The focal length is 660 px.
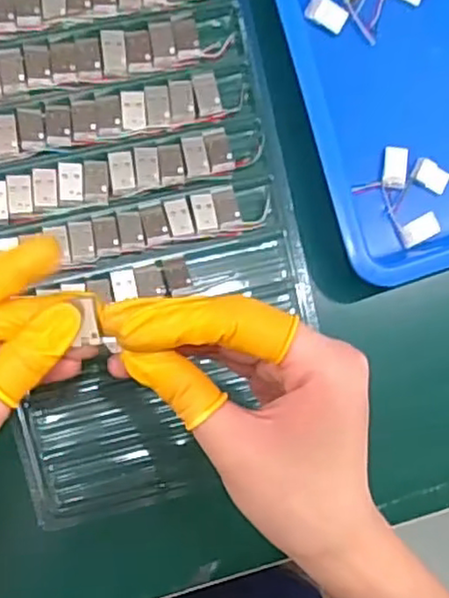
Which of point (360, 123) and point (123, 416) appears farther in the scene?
point (360, 123)

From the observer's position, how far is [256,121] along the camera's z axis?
36.5 centimetres

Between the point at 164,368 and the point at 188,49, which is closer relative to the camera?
the point at 164,368

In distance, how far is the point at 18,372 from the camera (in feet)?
0.754

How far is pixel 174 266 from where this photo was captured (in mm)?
344

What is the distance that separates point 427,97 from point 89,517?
0.285m

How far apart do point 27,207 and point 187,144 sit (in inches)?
3.38

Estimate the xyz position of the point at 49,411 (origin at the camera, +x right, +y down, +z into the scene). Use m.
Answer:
(-0.087, 0.057, 0.316)

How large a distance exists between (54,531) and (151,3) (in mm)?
265

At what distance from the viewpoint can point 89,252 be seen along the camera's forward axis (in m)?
0.332

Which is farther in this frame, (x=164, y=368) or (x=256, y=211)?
(x=256, y=211)

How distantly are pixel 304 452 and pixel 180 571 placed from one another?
0.456 feet

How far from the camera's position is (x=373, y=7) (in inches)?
15.38

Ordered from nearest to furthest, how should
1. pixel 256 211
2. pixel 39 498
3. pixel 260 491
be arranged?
pixel 260 491 → pixel 39 498 → pixel 256 211

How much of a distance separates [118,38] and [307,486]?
0.787 feet

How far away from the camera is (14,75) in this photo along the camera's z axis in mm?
338

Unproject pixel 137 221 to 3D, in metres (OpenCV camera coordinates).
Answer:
(-0.045, -0.036, 0.341)

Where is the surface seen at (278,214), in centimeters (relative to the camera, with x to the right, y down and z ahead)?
(2.6, -3.9, 36.2)

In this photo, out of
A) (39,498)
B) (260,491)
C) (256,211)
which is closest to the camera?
(260,491)

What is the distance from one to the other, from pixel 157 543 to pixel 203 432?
0.116 meters

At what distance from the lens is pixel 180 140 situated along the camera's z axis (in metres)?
0.354

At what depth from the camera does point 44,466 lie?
31.1cm

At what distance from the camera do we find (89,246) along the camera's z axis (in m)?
0.332
